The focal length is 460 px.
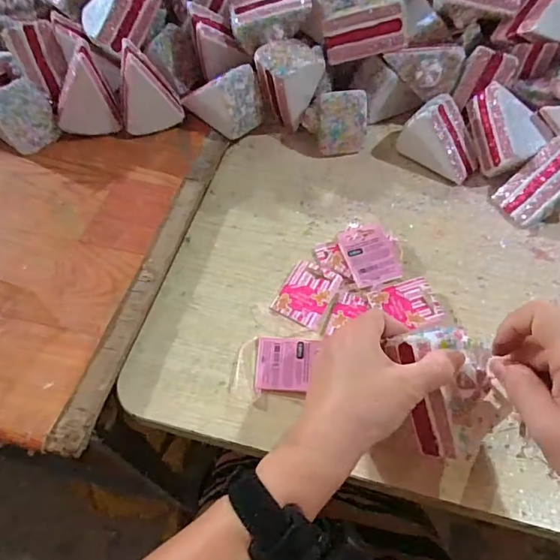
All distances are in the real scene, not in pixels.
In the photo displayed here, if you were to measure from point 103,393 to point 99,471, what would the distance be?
29.33 inches

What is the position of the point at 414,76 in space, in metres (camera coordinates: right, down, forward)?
(0.150, -0.227, 0.513)

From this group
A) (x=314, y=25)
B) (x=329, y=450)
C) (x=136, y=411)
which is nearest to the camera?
(x=329, y=450)

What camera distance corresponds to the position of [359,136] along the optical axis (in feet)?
1.675

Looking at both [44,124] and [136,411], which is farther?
[44,124]

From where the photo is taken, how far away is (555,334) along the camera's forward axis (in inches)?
10.30

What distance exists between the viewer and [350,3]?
511 mm

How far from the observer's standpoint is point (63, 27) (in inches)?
19.18

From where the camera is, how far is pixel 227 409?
1.207ft

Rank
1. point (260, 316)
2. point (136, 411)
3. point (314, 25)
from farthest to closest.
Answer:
point (314, 25) > point (260, 316) > point (136, 411)

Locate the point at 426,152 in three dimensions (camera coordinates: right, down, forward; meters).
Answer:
(0.160, -0.141, 0.505)

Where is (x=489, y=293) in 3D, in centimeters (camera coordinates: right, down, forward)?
(19.6, 1.2, 43.0)

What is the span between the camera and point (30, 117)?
1.581 ft

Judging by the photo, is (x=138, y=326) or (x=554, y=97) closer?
(x=138, y=326)

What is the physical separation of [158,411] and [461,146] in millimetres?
410

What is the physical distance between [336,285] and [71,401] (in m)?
0.239

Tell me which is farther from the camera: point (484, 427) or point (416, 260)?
point (416, 260)

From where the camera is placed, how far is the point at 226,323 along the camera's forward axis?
408 mm

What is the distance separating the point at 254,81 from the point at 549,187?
32.3 centimetres

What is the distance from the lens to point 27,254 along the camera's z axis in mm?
423

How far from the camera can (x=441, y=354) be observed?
305 mm

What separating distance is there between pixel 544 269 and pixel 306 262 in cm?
23.1

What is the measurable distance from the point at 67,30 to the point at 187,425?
16.83 inches
